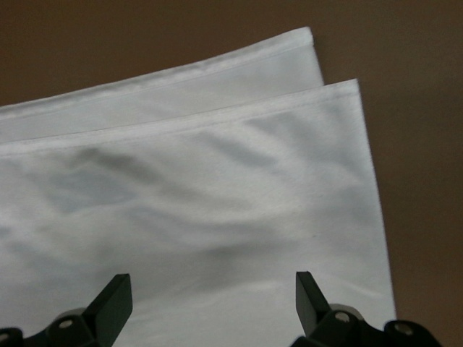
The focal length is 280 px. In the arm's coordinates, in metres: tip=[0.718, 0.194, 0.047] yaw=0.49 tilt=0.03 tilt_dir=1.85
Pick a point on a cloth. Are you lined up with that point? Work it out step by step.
Cloth: at (221, 202)
Spot straight below the gripper: (217, 248)
Offset right in the image ~ 0.003 m
Offset up in the image ~ 0.035 m
Image right, in the arm's axes = (cos(yaw), sin(yaw)) = (cos(0.49), sin(0.49)) = (0.882, 0.471)
Image up, in the arm's axes = (-sin(yaw), cos(yaw)) = (-0.471, 0.882)
Move = offset right * image right + offset up * image up = 0.003 * (0.882, 0.471) + 0.035 * (-0.471, 0.882) = (-0.014, 0.032) m
Goal = tip + move = (0.718, 0.194) + (-0.014, 0.032) = (0.704, 0.226) m
Distance to move = sqrt((-0.014)**2 + 0.032**2) = 0.035 m
Lined up (within 0.02 m)? 0.035 >= 0.02, so no
